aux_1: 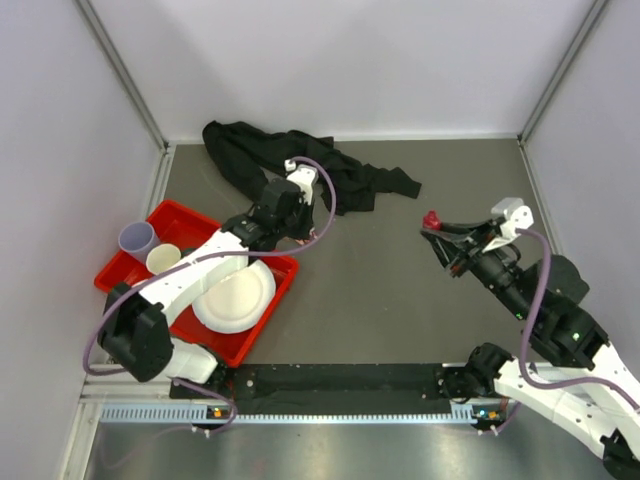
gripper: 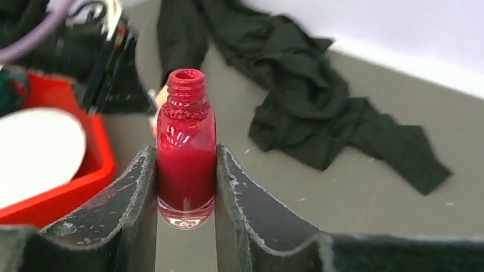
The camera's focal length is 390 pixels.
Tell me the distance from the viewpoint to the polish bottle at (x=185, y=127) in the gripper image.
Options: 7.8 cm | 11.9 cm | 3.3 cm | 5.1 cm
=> 11.9 cm
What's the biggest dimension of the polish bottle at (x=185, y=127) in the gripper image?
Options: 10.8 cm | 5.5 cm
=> 5.5 cm
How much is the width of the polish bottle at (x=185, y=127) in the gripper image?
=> 1.9 cm
